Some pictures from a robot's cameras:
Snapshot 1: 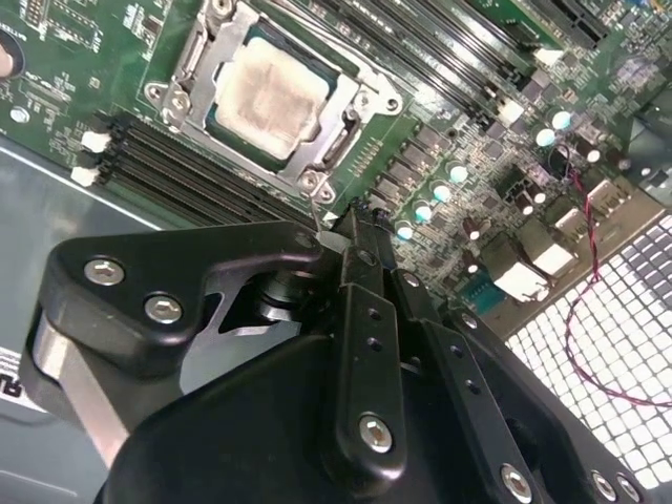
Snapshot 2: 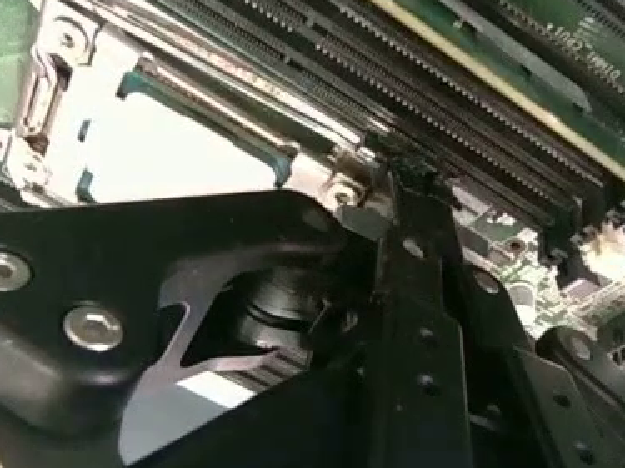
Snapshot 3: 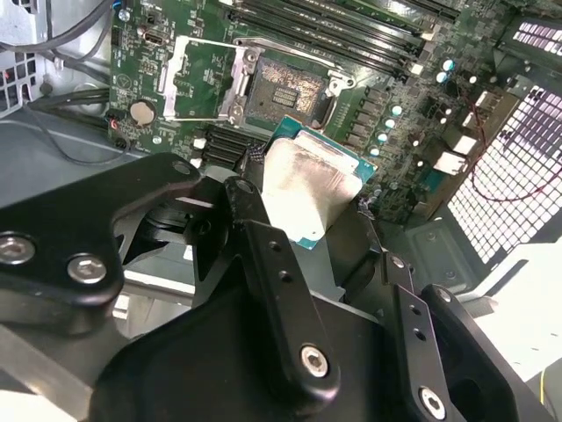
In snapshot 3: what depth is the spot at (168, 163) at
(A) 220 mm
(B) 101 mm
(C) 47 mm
B
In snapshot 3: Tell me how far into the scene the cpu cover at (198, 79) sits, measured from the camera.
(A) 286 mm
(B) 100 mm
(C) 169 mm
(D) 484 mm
A
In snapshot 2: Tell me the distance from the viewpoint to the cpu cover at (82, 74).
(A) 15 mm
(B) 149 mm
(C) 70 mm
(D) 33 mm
B
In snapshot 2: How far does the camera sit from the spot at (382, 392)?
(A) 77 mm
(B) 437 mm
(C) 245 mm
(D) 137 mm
A
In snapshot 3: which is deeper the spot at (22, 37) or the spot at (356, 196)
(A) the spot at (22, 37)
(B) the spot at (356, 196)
A
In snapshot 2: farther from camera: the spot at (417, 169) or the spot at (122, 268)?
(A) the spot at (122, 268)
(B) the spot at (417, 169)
B
